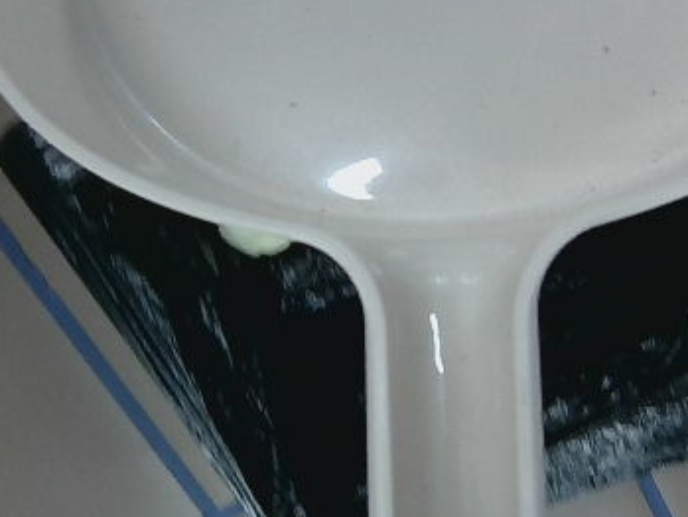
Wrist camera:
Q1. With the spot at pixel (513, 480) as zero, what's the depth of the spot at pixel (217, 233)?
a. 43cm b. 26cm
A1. b

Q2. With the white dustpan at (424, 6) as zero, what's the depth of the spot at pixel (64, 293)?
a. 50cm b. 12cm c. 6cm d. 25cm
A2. d

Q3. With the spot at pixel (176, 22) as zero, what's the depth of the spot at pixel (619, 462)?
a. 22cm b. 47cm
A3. a

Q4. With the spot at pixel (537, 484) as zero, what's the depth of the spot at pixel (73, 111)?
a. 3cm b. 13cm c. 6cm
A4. c

